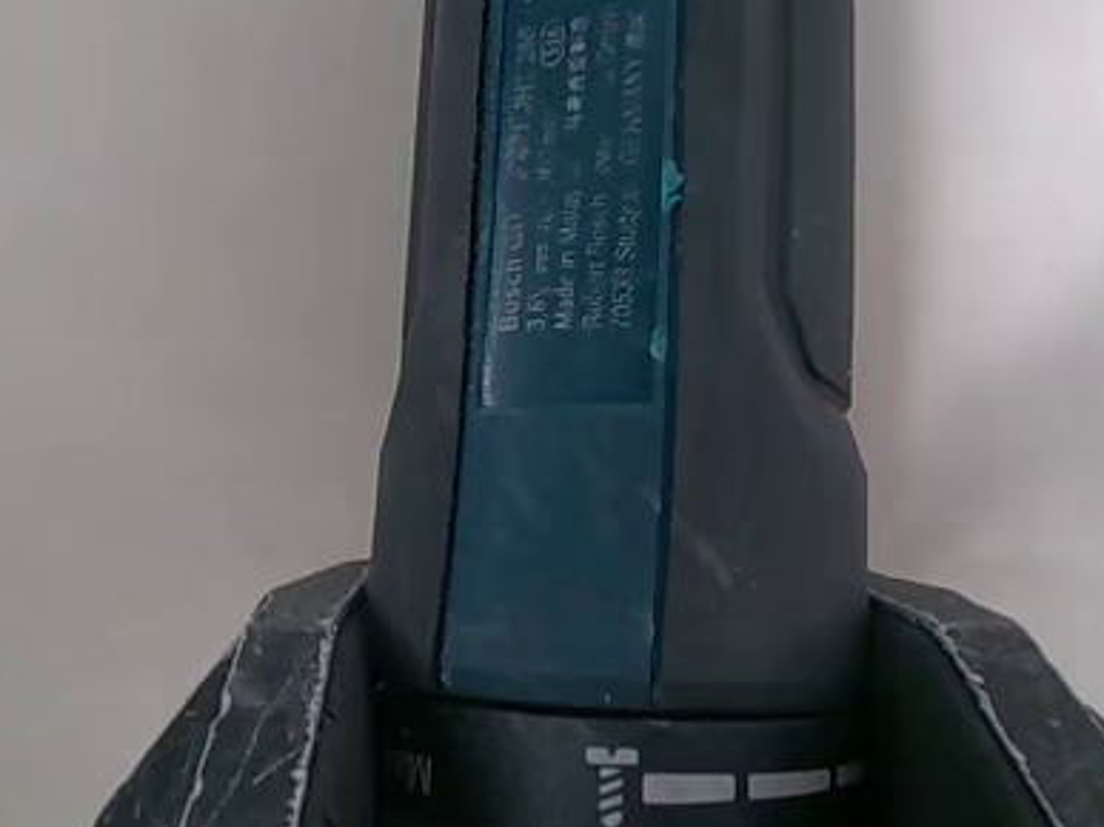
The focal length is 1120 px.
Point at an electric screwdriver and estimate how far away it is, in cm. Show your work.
Position in the image: (620, 605)
Opposite edges: (380, 466), (860, 466)
Size in pixels = 860 − 380 = 480 px
Physical size ≈ 3.3 cm
Depth = focal length × physical size ÷ size in pixels = 1120 × 3.3 ÷ 480 = 7.7 cm
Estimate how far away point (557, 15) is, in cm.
7.6
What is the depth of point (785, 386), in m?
0.074
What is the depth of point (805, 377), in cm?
7.5
